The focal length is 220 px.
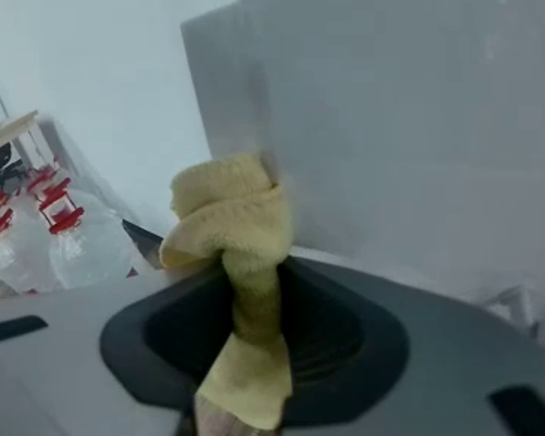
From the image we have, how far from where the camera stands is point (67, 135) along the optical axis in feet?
2.503

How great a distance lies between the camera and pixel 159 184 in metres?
0.655

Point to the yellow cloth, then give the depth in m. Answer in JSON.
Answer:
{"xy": [224, 212], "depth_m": 0.100}

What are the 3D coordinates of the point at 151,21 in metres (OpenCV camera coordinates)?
(-0.231, -0.352, 0.283)

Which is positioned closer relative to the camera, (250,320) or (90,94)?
(250,320)

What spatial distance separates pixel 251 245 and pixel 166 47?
16.95 inches

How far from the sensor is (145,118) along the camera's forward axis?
473 millimetres

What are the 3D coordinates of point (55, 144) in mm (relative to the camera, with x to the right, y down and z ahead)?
(-1118, -300, 843)

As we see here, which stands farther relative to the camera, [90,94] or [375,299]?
[90,94]

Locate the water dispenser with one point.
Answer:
[463, 100]

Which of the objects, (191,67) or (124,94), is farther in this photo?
(124,94)

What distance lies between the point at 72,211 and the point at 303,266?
27.36 inches

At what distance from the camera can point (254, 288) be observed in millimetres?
104

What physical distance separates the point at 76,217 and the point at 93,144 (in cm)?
37.0

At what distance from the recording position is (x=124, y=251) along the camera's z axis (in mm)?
659

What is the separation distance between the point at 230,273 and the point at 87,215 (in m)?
0.675

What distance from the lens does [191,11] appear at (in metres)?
0.250

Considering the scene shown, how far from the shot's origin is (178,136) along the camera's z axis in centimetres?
46.9

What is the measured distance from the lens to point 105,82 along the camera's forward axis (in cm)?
44.2
